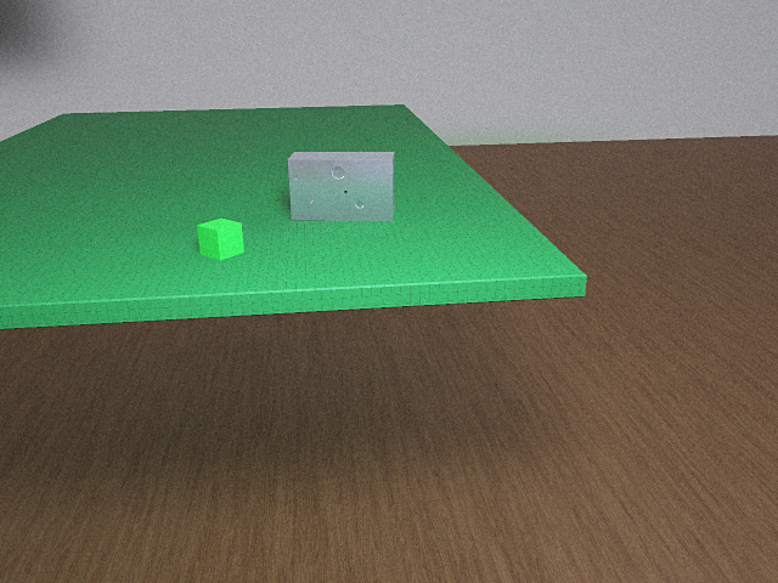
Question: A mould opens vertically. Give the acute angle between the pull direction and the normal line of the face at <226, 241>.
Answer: About 90°.

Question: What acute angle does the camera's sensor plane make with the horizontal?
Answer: About 68°.

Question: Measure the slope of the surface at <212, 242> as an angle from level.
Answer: About 90°.

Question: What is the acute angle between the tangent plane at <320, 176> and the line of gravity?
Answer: About 0°.

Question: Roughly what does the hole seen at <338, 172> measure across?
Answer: About 2 centimeters.

